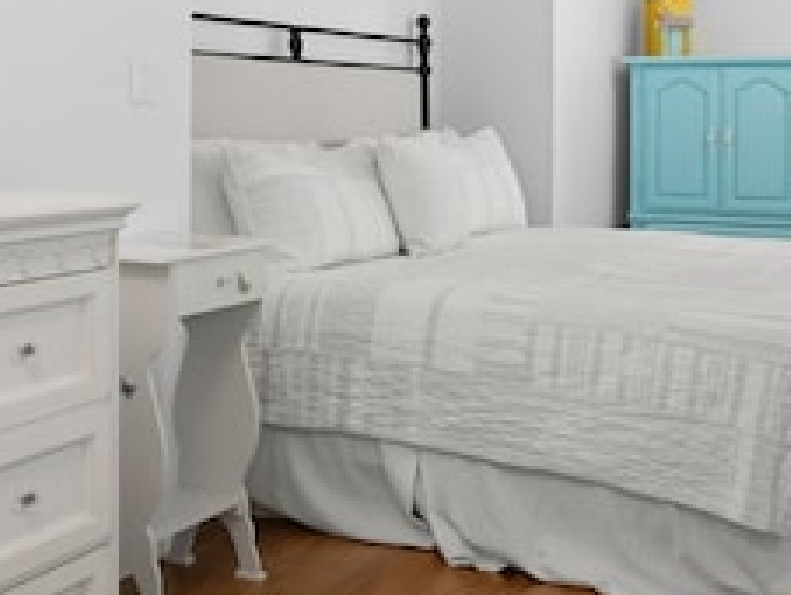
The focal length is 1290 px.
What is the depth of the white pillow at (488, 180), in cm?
470.1
